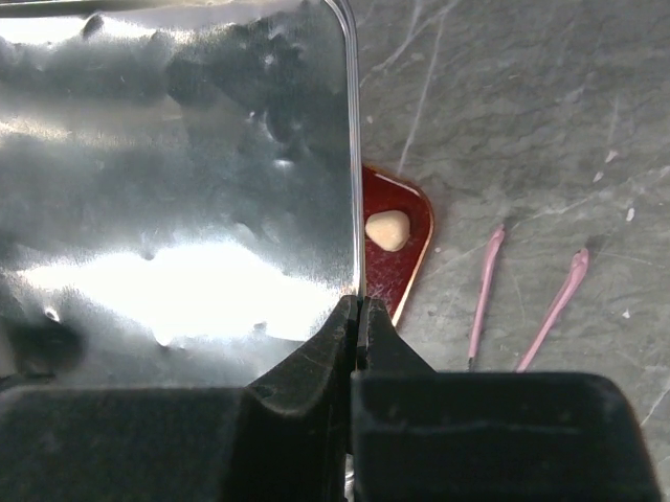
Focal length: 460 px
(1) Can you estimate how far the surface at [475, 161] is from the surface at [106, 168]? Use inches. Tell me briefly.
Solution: I'd say 8.7 in.
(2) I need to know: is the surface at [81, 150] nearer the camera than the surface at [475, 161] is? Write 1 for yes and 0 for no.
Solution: 1
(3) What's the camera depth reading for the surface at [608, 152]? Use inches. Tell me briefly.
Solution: It's 10.6 in away.
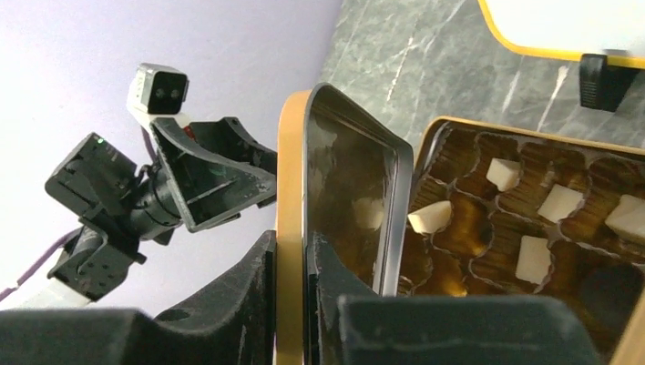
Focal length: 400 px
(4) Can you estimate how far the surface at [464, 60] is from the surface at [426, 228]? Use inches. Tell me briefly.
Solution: I'd say 7.3 in.
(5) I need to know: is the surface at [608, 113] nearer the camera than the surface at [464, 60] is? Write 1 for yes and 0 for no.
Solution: 1
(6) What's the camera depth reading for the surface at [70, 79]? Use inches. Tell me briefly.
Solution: It's 24.8 in away.
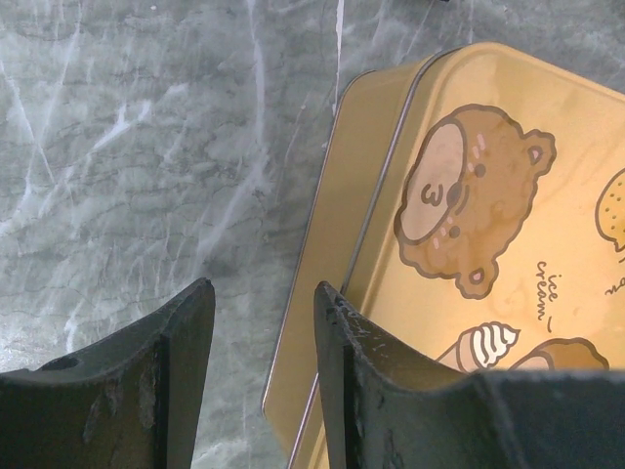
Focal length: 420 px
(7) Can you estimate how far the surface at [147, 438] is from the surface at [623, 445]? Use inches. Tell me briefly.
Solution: I'd say 2.7 in.
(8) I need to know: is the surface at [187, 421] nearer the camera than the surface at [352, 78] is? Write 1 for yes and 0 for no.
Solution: 1
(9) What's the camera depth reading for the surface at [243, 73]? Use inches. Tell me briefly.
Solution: It's 6.5 in away.
